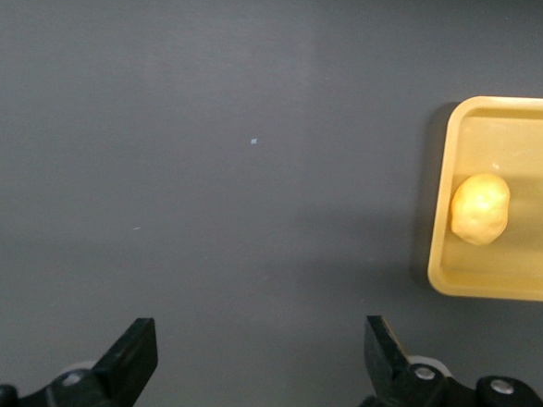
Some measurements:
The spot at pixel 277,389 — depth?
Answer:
570 mm
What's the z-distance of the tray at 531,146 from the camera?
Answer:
452 mm
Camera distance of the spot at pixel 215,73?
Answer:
476 mm
